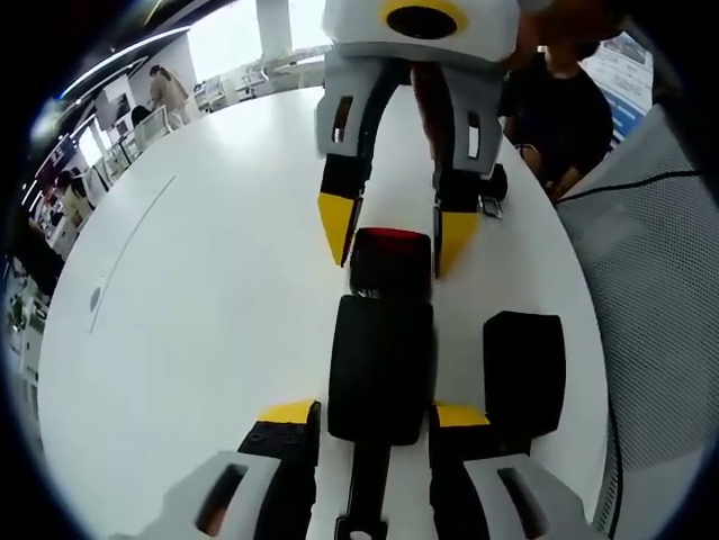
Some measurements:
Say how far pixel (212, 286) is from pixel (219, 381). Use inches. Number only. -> 3.0
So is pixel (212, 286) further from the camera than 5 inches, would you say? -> yes
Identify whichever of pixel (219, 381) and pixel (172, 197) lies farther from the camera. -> pixel (172, 197)
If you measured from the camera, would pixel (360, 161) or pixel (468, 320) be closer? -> pixel (360, 161)
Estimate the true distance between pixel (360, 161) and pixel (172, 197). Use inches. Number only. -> 11.4
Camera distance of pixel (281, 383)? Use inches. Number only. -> 5.0
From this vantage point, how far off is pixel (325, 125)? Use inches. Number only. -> 4.5
